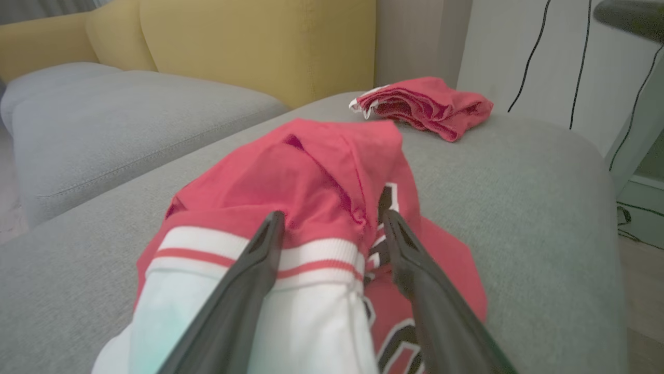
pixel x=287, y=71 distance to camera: 67.8cm
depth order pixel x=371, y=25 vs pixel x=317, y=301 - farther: pixel x=371, y=25
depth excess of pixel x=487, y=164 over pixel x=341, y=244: 19.7cm
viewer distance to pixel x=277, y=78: 70.8cm
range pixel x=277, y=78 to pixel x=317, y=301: 74.4cm
